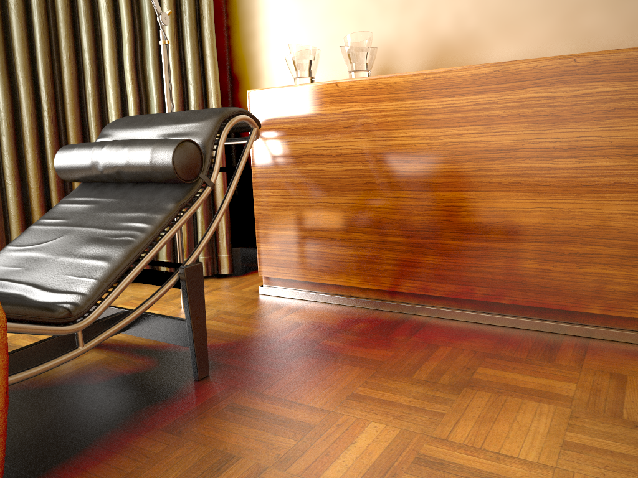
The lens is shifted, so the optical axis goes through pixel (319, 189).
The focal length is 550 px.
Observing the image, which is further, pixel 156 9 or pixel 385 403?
pixel 156 9

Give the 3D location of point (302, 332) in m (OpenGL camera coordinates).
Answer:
(-0.06, -0.51, -1.95)

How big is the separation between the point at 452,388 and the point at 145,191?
1.06 meters

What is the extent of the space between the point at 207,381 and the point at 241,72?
176cm

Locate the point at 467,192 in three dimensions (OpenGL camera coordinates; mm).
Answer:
(514, -11, -1902)

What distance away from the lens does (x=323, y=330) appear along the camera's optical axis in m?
1.95

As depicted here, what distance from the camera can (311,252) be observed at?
2.26 metres

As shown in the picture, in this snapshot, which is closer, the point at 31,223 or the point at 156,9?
the point at 156,9

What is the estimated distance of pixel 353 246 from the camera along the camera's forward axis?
216cm

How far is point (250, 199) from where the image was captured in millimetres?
2961

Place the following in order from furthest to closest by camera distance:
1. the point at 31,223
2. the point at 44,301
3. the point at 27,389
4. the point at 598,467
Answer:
1. the point at 31,223
2. the point at 27,389
3. the point at 44,301
4. the point at 598,467

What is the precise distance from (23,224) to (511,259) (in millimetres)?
2138

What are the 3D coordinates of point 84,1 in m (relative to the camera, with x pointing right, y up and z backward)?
(-1.10, 0.88, -2.57)

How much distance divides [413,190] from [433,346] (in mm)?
557

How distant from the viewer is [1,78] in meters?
2.47

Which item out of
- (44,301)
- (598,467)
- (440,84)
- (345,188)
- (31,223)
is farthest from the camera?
(31,223)

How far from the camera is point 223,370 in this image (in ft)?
5.45

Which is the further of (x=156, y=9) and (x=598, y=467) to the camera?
(x=156, y=9)

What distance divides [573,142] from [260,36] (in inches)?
65.8

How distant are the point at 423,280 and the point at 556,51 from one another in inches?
39.9

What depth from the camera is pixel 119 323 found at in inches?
54.7

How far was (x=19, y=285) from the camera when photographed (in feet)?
4.81

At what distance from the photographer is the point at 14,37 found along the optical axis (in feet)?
8.18
